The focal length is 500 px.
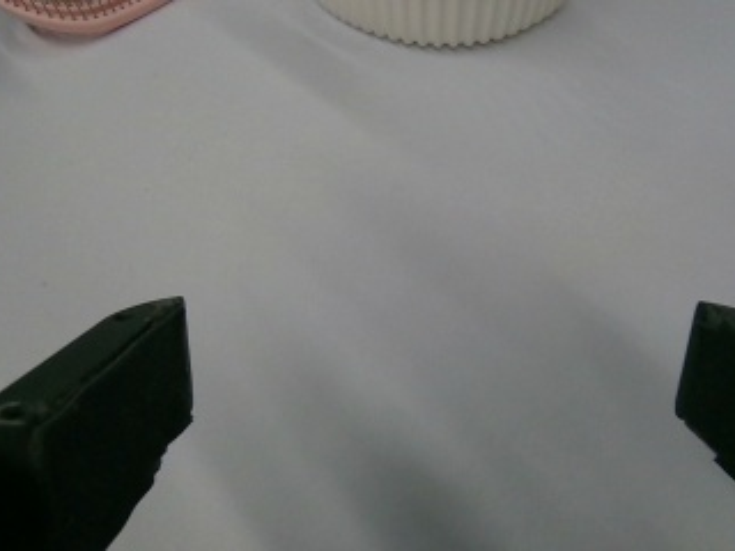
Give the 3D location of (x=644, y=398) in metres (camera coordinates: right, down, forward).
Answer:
(0.079, 0.035, 0.139)

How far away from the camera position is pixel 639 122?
19.5 centimetres

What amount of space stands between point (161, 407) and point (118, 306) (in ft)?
0.351

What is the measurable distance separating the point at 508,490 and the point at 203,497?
0.082 meters

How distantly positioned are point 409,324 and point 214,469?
7.0 cm

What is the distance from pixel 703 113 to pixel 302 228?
0.166 metres

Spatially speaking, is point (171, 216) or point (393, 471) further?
point (171, 216)

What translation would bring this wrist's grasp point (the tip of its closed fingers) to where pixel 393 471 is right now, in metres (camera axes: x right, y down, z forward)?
(-0.005, 0.047, 0.023)

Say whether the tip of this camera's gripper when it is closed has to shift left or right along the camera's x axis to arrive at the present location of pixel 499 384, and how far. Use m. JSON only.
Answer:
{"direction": "right", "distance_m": 0.026}

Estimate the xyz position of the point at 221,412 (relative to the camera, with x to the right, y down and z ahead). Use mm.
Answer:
(-43, 41, 149)

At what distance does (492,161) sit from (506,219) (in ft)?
0.092

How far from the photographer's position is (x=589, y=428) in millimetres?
136

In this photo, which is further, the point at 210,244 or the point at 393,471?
the point at 210,244

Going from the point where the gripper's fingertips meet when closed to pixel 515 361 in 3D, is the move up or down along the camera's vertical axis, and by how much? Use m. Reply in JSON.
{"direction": "down", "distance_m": 0.019}

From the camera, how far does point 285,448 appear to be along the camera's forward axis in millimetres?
142

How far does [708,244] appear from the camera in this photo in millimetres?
163

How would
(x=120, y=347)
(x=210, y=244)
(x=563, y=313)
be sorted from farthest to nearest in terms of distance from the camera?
(x=210, y=244) > (x=563, y=313) > (x=120, y=347)

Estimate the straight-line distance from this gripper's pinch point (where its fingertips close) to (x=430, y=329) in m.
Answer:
0.046

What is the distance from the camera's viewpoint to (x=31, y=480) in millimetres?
55

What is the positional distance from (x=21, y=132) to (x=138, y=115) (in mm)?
54

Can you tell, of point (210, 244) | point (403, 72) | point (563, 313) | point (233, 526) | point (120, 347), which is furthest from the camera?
point (403, 72)

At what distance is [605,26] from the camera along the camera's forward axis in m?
0.228

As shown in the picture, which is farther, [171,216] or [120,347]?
[171,216]

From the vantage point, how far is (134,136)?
21.7 cm

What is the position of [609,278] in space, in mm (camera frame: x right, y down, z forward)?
(79, 1, 160)

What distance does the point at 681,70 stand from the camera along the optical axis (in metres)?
0.209

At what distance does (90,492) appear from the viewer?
6.3 centimetres
